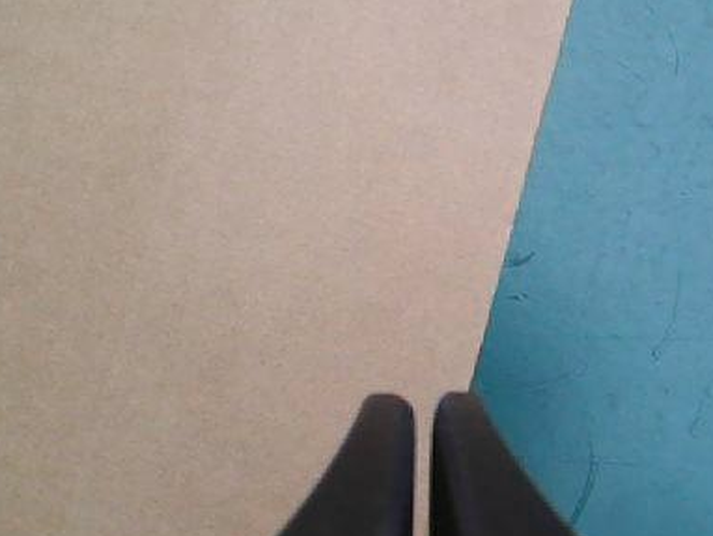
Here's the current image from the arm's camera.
Question: Tell me the distance between the camera and the spot at pixel (284, 202).
Answer: Looks like 0.258 meters.

Question: Tell me the distance between the camera and the spot at pixel (407, 340).
Answer: Looks like 0.256 meters.

Question: Tell me the distance between the camera and the spot at pixel (27, 27).
Answer: Looks like 0.265 meters.

Question: Tell me the distance between the camera and the spot at pixel (187, 232).
Answer: Looks like 0.260 meters.

Question: Tell me the distance between the camera and the spot at pixel (84, 350).
Answer: Looks like 0.261 meters.

Question: Tell me the distance between the camera and the spot at pixel (116, 144).
Answer: Looks like 0.262 meters.

Question: So is the spot at pixel (650, 189) further from the camera than 0.3 meters, would you say?
Answer: No

Question: How far is the spot at pixel (284, 202) from the spot at pixel (407, 340)?
Answer: 0.052 meters

